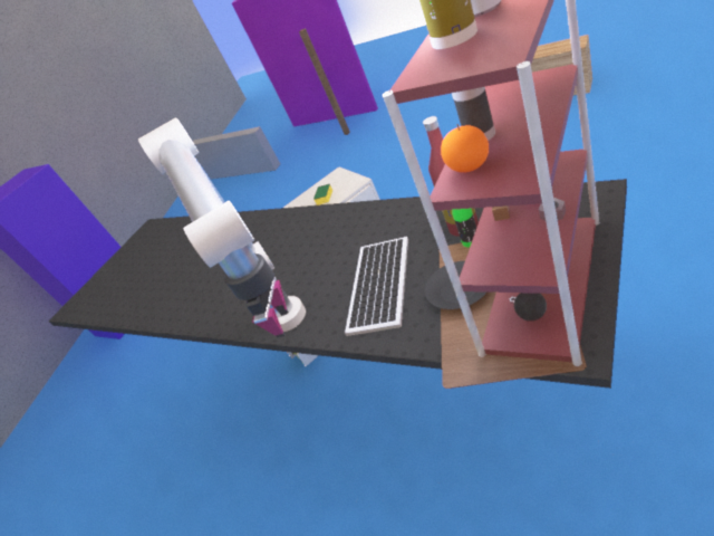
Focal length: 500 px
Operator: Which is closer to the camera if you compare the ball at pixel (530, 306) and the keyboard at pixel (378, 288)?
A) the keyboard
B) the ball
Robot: B
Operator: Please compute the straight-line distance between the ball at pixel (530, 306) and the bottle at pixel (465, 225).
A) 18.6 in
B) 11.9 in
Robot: B
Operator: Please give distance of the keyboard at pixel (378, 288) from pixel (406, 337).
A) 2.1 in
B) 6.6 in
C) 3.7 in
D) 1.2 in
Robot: B
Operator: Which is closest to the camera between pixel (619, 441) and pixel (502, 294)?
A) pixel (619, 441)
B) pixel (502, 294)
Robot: B
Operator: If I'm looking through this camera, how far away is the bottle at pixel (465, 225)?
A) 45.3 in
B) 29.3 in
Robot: A
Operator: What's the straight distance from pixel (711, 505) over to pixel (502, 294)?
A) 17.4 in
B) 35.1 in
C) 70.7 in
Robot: B
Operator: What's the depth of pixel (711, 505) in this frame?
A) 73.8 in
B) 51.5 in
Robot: B
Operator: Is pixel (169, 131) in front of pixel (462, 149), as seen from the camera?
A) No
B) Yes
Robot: A
